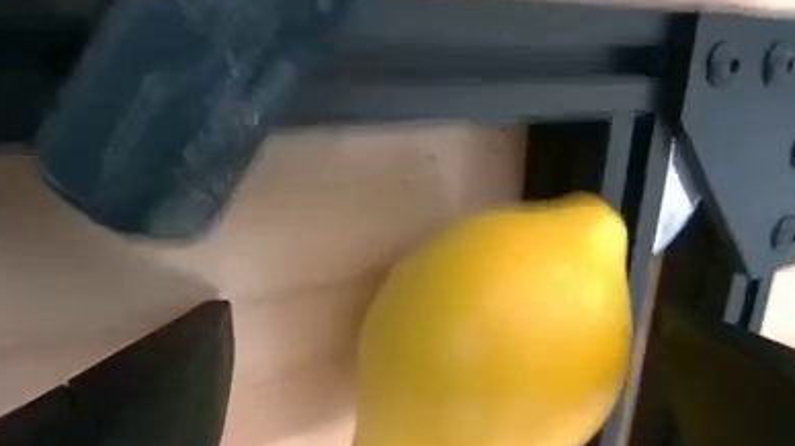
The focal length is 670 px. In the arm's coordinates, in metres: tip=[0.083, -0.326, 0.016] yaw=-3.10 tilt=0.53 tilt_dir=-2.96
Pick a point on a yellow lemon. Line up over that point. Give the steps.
Yellow lemon: pixel (494, 330)
Going straight down, the gripper lands at: (439, 330)
Offset right in the image: about 0.007 m
Offset up in the image: about 0.001 m
Image right, in the arm's axes = (cos(yaw), sin(yaw)) = (cos(-3.10), sin(-3.10)) = (-0.999, -0.042)
Image up, in the arm's axes = (-sin(yaw), cos(yaw)) = (0.042, -0.999)
Move = offset right * image right + offset up * image up = 0.007 * (-0.999, -0.042) + 0.001 * (0.042, -0.999) = (-0.007, -0.001) m
Goal = tip + move = (0.083, -0.326) + (-0.007, -0.001) = (0.076, -0.327) m
Distance to move = sqrt((-0.007)^2 + (-0.001)^2) = 0.007 m
Lined up already (within 0.02 m)? 0.007 < 0.02, so yes
